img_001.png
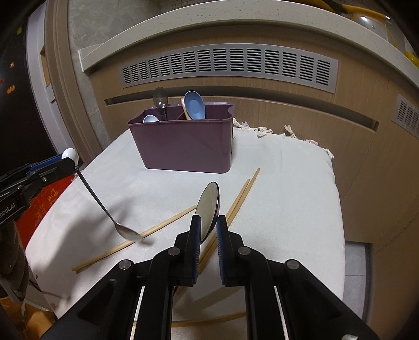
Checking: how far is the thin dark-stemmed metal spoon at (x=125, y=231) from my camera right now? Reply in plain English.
20.9 cm from the camera.
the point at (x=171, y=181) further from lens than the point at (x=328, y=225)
Yes
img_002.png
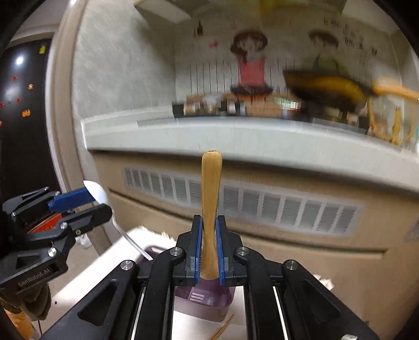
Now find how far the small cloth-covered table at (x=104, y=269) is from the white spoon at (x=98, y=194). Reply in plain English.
Roughly 34.9 cm.
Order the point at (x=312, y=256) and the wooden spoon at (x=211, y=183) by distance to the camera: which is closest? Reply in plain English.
Going with the wooden spoon at (x=211, y=183).
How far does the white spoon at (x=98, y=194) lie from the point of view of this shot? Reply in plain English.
It's about 14.5 cm away.
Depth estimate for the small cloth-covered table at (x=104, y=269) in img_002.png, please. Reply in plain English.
32.9 cm or so.
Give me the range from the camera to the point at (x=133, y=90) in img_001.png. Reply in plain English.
40.9 cm from the camera.
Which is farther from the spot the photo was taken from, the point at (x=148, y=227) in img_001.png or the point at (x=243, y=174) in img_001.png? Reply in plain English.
The point at (x=243, y=174) in img_001.png lies farther out.
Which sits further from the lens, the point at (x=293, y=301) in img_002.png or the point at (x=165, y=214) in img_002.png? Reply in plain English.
Probably the point at (x=165, y=214) in img_002.png.
